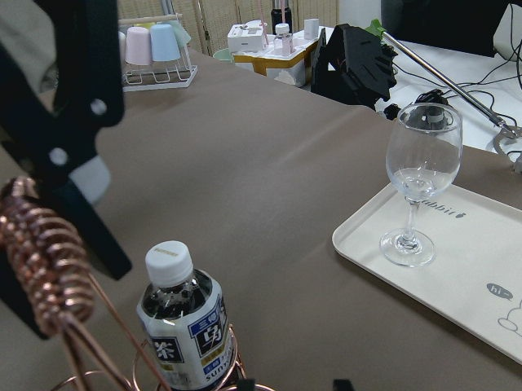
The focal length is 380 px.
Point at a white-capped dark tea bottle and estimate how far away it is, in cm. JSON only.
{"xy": [182, 313], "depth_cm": 27.2}
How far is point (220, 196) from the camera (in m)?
0.66
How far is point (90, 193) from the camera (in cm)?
12.6
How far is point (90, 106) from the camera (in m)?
0.12
